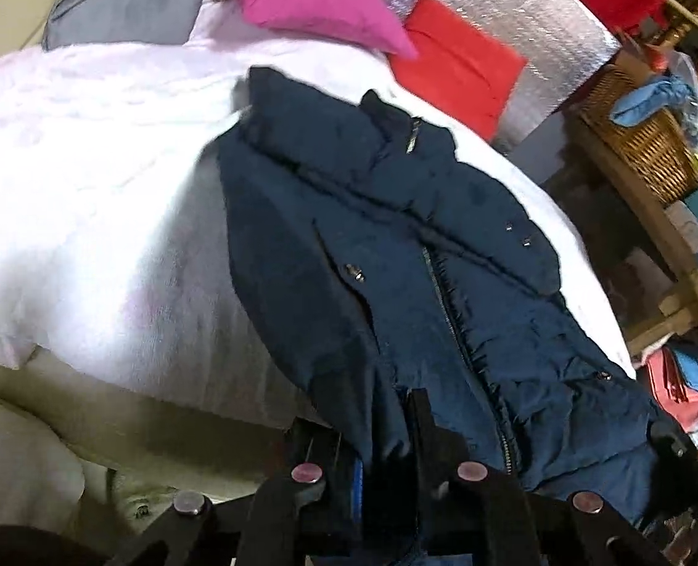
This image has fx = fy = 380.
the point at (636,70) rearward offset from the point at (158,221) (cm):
42
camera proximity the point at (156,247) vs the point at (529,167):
point at (156,247)
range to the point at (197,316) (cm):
27
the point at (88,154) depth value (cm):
29
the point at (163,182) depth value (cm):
31
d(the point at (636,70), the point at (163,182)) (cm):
117
